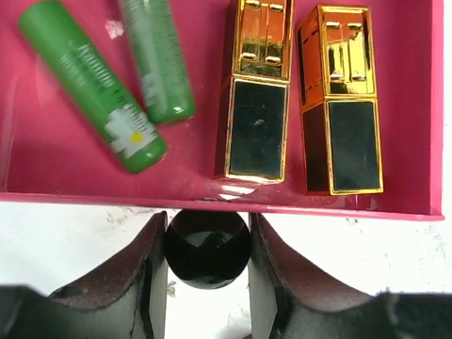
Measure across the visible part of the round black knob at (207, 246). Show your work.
True size ≈ 2.6 cm
Endpoints: (207, 211), (207, 288)
Size in pixels = 288 - 211 = 77 px
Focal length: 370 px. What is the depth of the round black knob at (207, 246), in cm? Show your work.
Distance = focal length * true size / size in pixels = 370 * 2.6 / 77 = 12.5 cm
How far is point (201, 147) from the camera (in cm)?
15.2
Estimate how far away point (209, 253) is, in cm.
12.0
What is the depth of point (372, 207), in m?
0.161
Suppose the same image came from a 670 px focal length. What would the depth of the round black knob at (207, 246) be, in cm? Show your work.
Distance = focal length * true size / size in pixels = 670 * 2.6 / 77 = 22.6 cm
